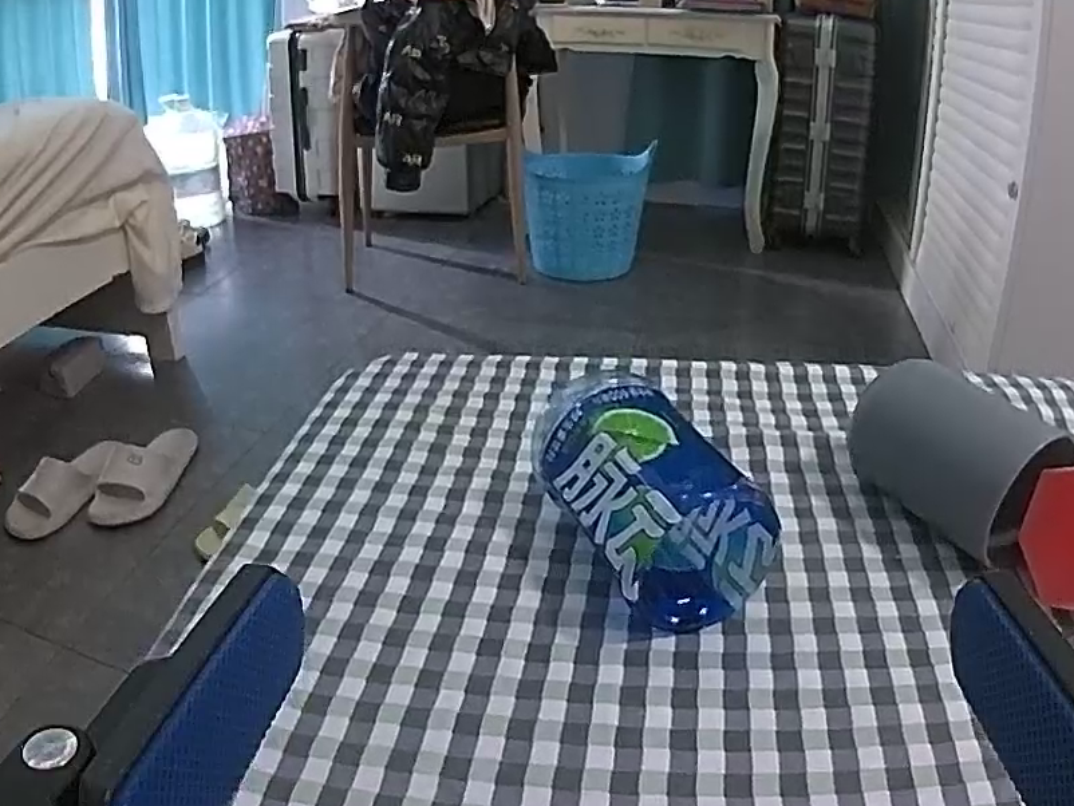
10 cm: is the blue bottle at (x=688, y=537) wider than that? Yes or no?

No.

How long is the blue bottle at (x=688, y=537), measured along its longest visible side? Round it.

It measures roughly 12 cm.

